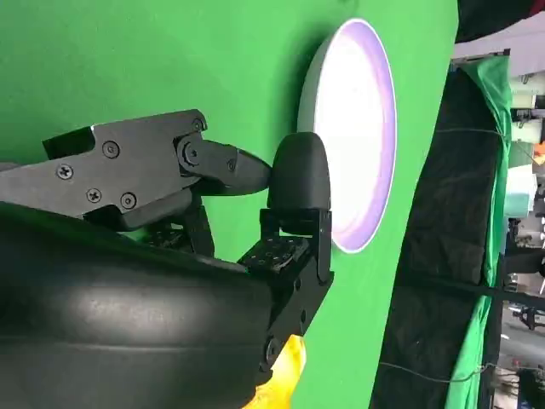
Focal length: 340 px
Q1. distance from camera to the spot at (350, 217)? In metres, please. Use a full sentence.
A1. In camera coordinates, the spot at (350, 217) has a depth of 0.358 m.

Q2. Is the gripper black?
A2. Yes, the gripper is black.

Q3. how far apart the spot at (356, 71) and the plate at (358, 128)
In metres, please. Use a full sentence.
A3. distance from the spot at (356, 71) to the plate at (358, 128) is roughly 0.056 m

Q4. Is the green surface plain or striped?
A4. Plain

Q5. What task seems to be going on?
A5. Tabletop handling with a gripper

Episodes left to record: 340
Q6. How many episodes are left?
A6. There are 340 episodes left to record.

